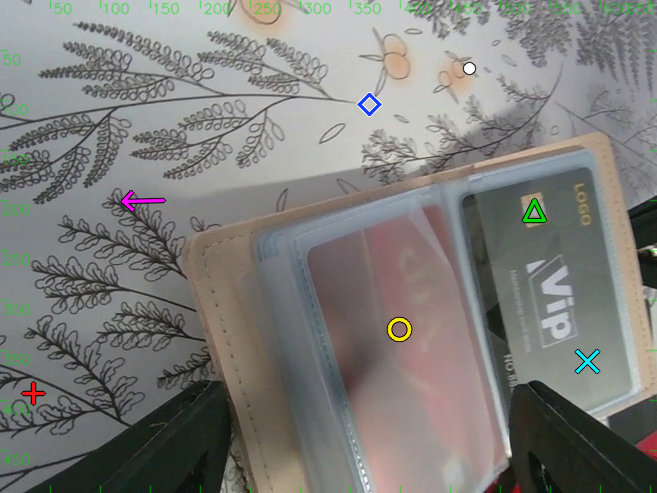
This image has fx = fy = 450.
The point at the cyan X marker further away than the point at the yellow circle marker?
yes

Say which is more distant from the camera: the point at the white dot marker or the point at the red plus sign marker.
the point at the white dot marker

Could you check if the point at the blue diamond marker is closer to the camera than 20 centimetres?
yes

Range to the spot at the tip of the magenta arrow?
about 10.1 centimetres

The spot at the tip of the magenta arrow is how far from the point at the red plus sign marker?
about 4.2 centimetres

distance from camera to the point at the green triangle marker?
about 14.6 centimetres

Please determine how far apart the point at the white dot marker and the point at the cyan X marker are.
about 11.5 centimetres

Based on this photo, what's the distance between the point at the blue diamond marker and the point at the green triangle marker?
about 6.6 centimetres

